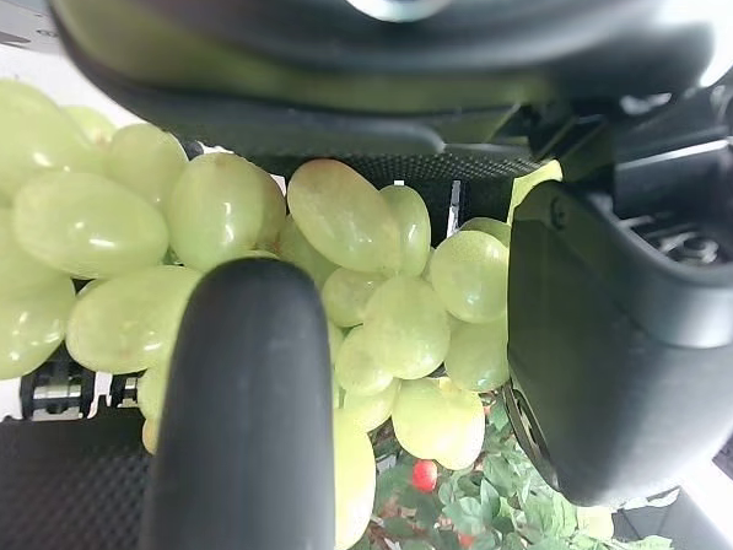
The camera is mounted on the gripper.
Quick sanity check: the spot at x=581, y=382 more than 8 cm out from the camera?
no

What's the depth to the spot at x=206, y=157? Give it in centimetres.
about 9.2 cm

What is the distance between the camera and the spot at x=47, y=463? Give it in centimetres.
about 10.9 cm

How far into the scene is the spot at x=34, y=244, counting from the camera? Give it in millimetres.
about 84 mm

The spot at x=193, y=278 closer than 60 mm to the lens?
no

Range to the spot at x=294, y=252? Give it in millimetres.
about 100 mm

